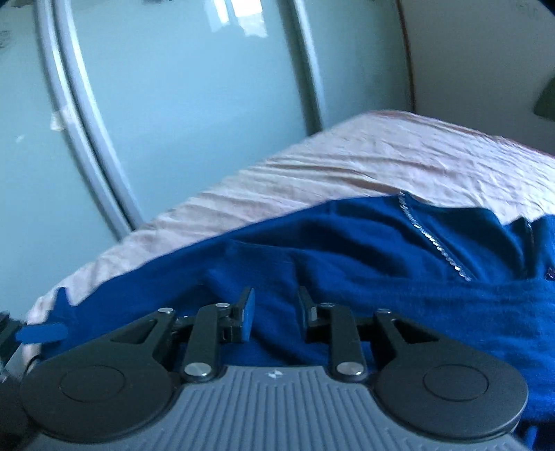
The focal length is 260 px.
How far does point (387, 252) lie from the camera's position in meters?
0.214

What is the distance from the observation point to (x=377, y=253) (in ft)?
0.714

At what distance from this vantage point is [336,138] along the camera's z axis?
506mm

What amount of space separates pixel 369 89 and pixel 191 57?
0.832 metres

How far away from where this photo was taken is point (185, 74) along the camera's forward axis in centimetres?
58.8

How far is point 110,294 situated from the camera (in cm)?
24.5

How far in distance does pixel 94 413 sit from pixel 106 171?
0.687 metres

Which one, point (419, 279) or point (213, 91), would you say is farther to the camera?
point (213, 91)

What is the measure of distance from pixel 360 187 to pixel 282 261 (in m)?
0.187

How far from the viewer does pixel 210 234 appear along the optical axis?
313 mm

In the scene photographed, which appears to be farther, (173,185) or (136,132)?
(173,185)

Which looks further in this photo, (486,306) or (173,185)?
(173,185)

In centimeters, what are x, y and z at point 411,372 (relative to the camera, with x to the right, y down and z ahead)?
(3.3, 3.4, 5.0)

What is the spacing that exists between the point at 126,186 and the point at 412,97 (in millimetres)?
1530

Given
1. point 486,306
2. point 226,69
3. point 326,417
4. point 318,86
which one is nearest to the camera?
point 326,417

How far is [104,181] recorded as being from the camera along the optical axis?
1.852 ft

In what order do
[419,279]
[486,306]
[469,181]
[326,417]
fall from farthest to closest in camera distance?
[469,181] > [419,279] > [486,306] > [326,417]

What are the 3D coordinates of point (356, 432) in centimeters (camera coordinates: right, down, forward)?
(1.5, 3.8, 3.6)

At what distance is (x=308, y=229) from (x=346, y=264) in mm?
54

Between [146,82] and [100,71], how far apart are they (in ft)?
0.452

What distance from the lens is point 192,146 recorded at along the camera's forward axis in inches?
27.30

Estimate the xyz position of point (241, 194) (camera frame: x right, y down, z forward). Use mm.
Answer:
(-50, -55, 374)

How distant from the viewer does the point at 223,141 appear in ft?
2.458
